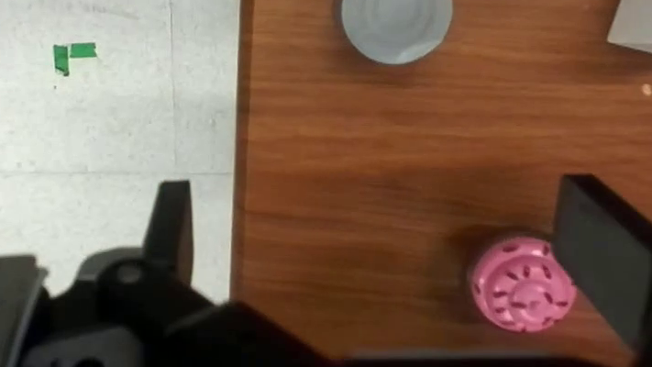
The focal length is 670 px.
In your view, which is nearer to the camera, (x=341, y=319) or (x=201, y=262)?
(x=341, y=319)

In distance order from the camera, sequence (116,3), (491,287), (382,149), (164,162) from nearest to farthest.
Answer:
(491,287) → (382,149) → (116,3) → (164,162)

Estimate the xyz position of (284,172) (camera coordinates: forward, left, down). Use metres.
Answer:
(0.344, 0.022, -0.006)

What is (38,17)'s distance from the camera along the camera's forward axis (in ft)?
3.352

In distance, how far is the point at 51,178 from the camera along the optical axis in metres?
1.097

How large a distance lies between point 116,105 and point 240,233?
78.8 centimetres

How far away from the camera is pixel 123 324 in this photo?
0.107 metres

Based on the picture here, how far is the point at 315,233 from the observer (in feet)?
1.159

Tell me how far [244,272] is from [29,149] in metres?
0.859

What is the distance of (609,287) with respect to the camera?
14.8cm

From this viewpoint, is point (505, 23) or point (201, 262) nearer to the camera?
point (505, 23)

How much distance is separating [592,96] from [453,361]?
0.273m

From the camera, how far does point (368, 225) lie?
13.91 inches

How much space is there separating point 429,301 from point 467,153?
0.266ft

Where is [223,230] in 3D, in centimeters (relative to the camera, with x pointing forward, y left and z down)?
(113.5, 17.3, 7.8)

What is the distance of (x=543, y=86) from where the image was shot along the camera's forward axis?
339 mm

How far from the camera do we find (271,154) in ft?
1.121
